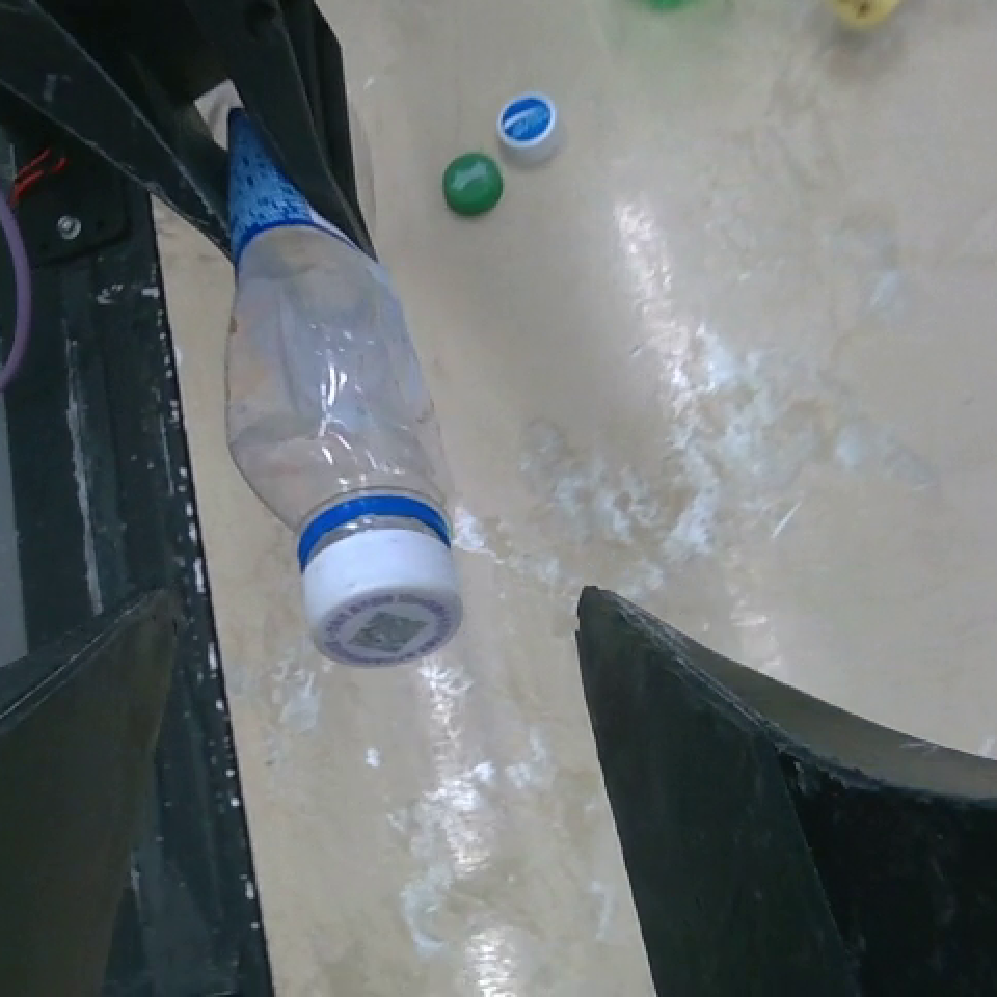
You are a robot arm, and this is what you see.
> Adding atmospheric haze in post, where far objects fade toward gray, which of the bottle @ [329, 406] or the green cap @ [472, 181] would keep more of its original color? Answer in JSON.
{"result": "the bottle"}
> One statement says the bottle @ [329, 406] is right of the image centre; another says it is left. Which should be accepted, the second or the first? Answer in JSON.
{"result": "the second"}
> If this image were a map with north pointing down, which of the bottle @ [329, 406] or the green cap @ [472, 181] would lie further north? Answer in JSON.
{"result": "the bottle"}
